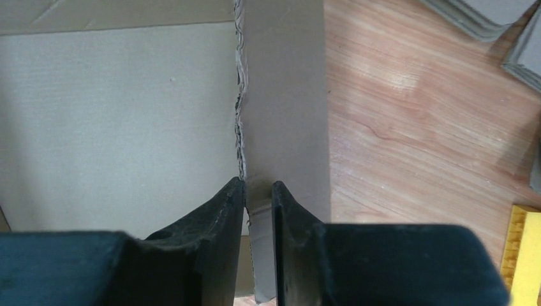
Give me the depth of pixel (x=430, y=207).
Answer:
22.8 centimeters.
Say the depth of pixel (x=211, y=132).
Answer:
22.4 centimeters.
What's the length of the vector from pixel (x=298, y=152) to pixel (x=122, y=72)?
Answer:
15.5 centimeters.
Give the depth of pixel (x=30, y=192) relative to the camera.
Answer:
24.7 centimeters.
